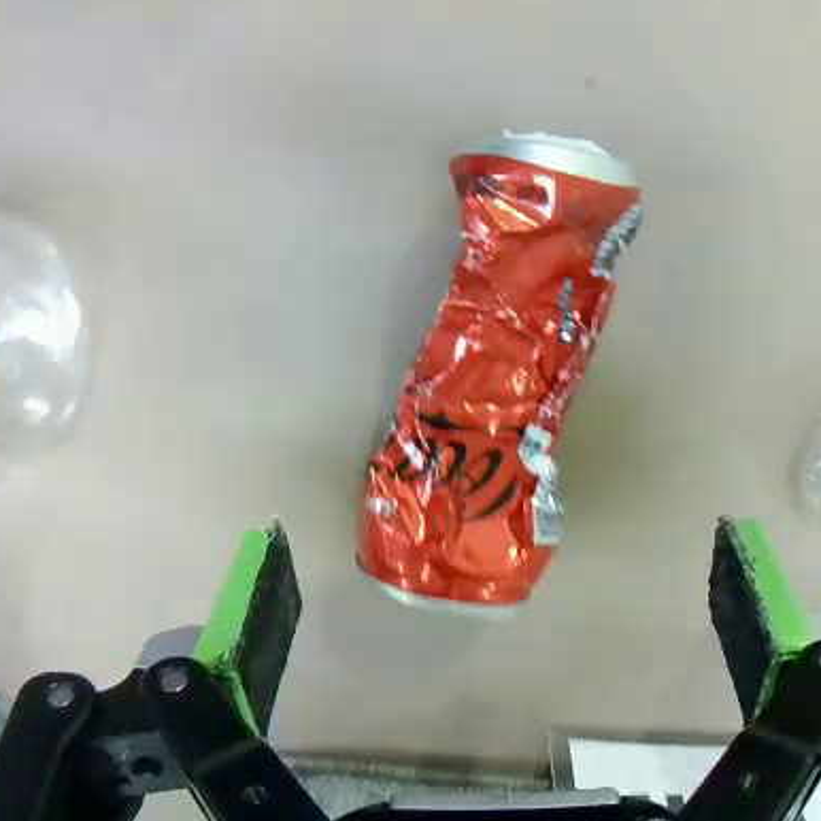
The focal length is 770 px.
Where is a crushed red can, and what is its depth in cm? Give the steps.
Pixel: (462, 513)
Edges: (439, 602), (555, 136)
Apparent size = √((555 − 439)² + (602 − 136)²) = 480 px
Physical size ≈ 12.3 cm
Depth = focal length × physical size ÷ apparent size = 770 × 12.3 ÷ 480 = 19.7 cm
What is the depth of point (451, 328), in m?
0.198
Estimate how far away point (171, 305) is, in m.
0.223
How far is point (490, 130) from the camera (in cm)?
22.9
